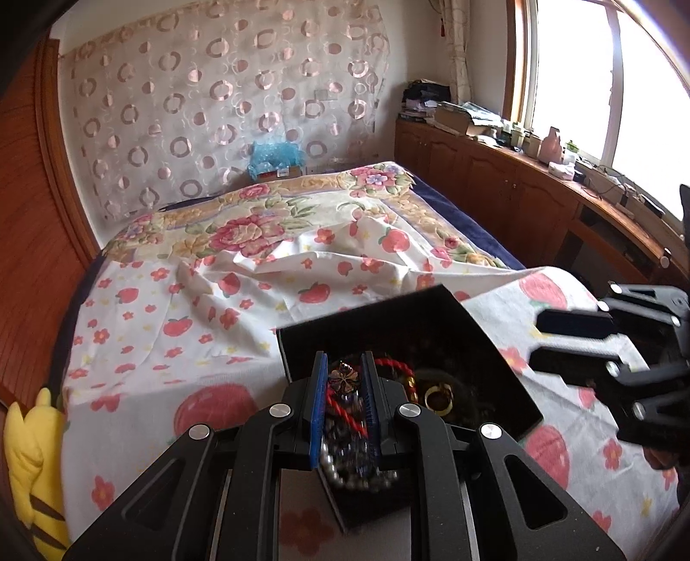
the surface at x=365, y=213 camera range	965 mm
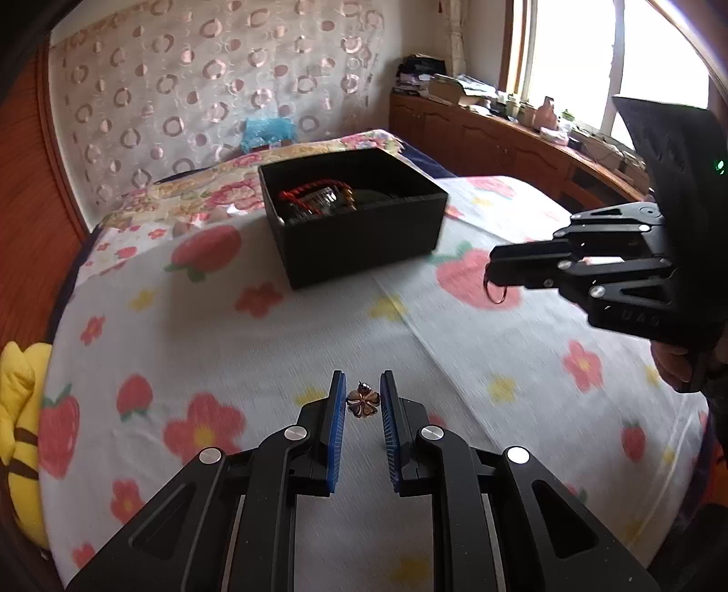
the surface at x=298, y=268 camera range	184 mm
